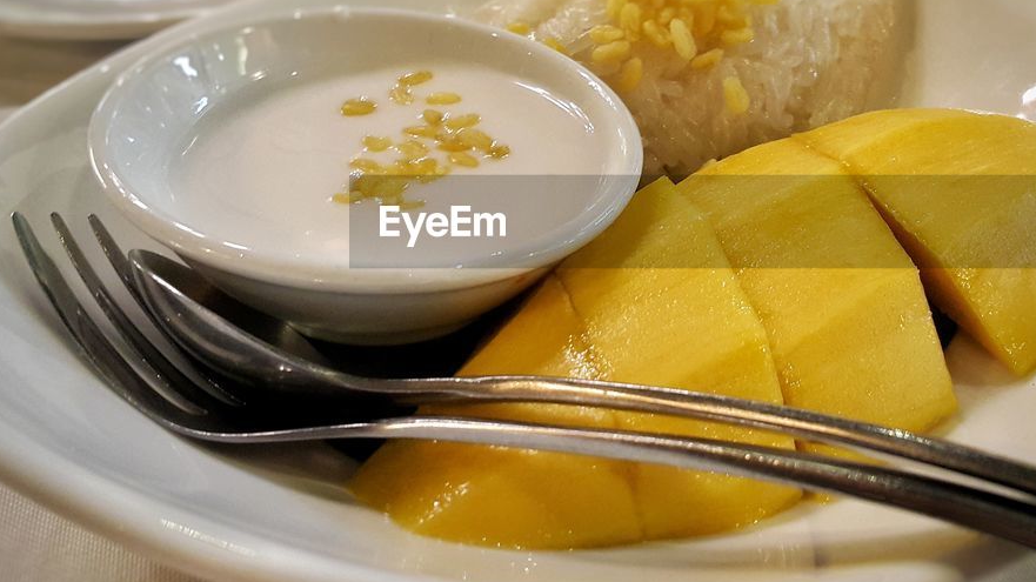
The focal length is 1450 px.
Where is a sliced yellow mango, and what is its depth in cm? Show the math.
Location: (677, 343)
Opposite edges: (635, 195), (726, 527)
Apparent size = √((726 − 635)² + (527 − 195)²) = 344 px
Physical size ≈ 5.3 cm
Depth = focal length × physical size ÷ apparent size = 1450 × 5.3 ÷ 344 = 22.3 cm
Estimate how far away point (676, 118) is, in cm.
28.3
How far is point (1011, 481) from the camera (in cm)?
18.7
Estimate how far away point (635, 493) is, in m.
0.21
